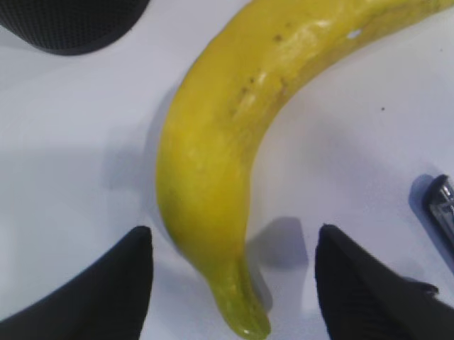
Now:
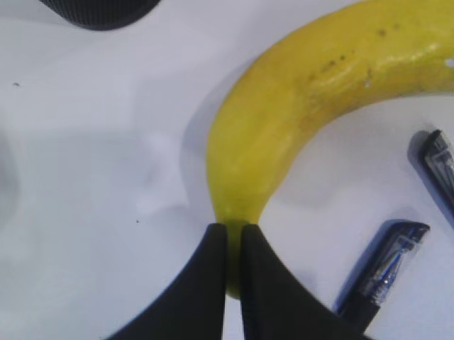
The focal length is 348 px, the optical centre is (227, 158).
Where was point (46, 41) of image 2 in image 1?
[10, 67]
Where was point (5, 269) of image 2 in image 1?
out of view
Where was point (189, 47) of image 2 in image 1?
[169, 76]
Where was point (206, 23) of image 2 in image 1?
[188, 51]
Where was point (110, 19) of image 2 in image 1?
[80, 44]
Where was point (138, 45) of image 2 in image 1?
[112, 73]
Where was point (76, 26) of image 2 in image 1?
[45, 51]
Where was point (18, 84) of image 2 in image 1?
out of view
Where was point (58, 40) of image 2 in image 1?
[24, 65]
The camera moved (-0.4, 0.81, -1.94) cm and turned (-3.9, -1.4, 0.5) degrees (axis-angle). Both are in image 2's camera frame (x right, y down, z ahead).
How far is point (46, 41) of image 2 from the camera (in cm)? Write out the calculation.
In image 1: (10, 67)
Lens distortion: small
Corrected for the turn = (10, 67) rotated by (3.9, 1.4, -0.5) degrees = (17, 45)
Shift in x = 17 - 46 = -29 px
Pixels from centre = 17 - 227 = -210 px
Depth = (focal length · move right - pixels from centre · move ahead) / shift = (348 · (-0.4) - (-210) · (-1.94)) / (-29) = (-139.2 - 407.4) / (-29) = -546.6 / (-29) = 18.8 cm
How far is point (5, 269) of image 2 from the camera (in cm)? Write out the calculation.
In image 1: out of view, so can't triangulate
Depth ≈ 18.2 cm
